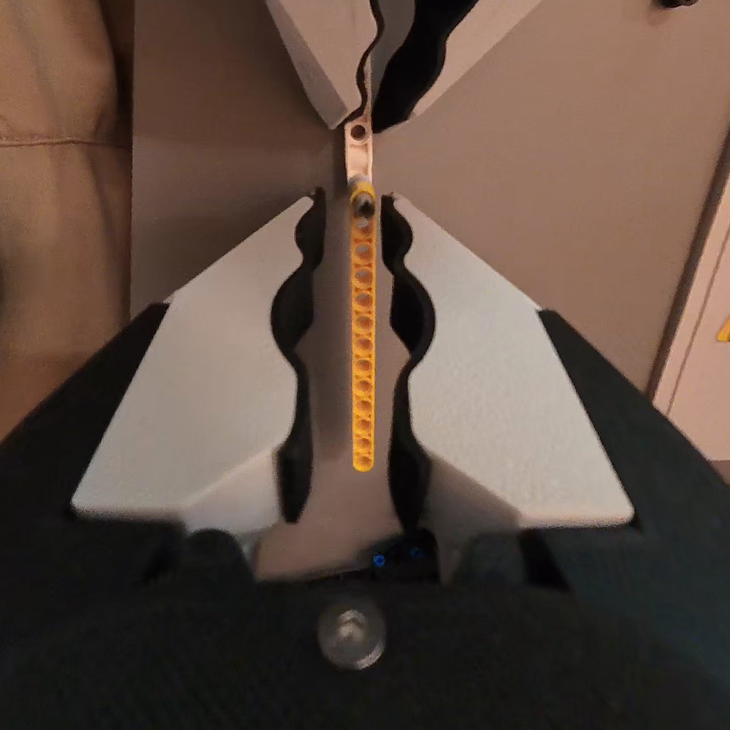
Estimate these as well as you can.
the depth at the yellow beam near x=363, y=344? (in metres)
0.181 metres
Give me the depth of the spot at x=253, y=456. (in metres)
0.073 metres
Has the spot at x=121, y=447 got more than 0.09 metres of space between it and the camera?
nope
How far is the spot at x=680, y=240 away from the yellow beam near x=363, y=344? (in metres)
0.117 metres
Which one is less deep in the scene, the spot at x=711, y=71 or the spot at x=680, y=240?
the spot at x=711, y=71
What's the z-distance of the spot at x=567, y=534 from the camera? (in metres)
0.068 metres
Who is nearer to the camera, the spot at x=9, y=355 or the spot at x=93, y=98?
the spot at x=93, y=98
